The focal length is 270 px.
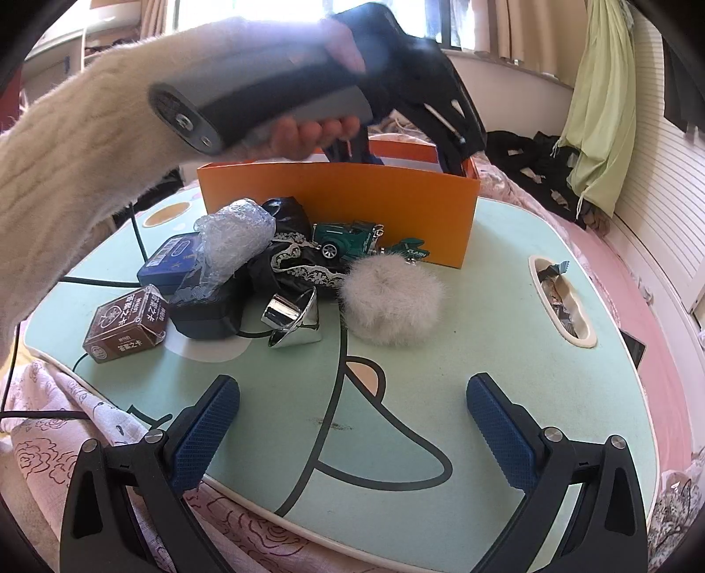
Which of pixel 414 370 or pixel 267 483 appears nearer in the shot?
pixel 267 483

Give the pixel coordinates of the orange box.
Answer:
(344, 207)

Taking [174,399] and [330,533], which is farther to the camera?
[174,399]

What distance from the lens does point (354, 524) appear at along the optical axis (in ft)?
0.271

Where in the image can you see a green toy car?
[347, 240]

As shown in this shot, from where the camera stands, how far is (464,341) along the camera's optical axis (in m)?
0.151

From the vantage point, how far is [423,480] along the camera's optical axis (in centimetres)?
9.9

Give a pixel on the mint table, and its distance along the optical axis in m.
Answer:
(506,352), 0.146 m

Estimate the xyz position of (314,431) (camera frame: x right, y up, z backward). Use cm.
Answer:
(-1.7, -6.1, -11.6)

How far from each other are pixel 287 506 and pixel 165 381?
0.095m

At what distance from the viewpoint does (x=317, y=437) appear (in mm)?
114

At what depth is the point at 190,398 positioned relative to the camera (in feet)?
0.382

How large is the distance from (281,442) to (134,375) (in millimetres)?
105

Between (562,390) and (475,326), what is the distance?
0.243 ft

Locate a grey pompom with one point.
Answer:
(392, 300)

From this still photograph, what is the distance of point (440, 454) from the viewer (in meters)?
0.108

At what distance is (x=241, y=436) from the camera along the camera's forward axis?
107 millimetres

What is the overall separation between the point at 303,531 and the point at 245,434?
0.052 m

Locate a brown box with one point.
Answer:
[126, 324]

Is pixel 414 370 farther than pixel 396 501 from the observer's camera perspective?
Yes

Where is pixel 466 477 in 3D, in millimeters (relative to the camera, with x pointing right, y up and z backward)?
(54, -82, -98)

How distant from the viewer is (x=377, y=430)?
119 mm

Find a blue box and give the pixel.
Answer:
[169, 262]
